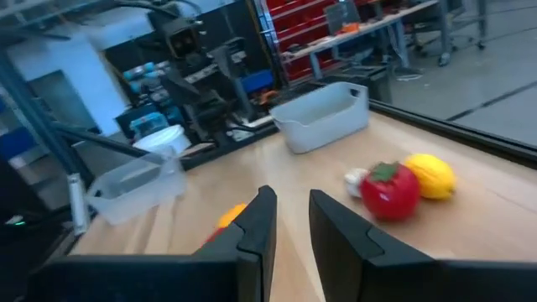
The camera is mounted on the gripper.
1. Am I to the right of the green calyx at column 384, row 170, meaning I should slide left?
No
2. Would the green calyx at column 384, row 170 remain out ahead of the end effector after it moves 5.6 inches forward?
Yes
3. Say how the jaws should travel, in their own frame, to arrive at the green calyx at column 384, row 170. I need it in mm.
In the end effector's own frame, reaching the green calyx at column 384, row 170 takes a move of 123 millimetres to the right, 76 millimetres down and 195 millimetres forward.
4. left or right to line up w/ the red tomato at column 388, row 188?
The red tomato at column 388, row 188 is positioned to the gripper's right.
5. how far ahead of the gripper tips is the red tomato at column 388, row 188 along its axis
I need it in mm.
The gripper's remaining advance to be level with the red tomato at column 388, row 188 is 175 millimetres.
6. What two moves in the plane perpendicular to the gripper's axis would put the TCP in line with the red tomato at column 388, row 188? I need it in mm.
To line the gripper up with the red tomato at column 388, row 188 in its own frame, it should move 122 millimetres to the right and 88 millimetres down.
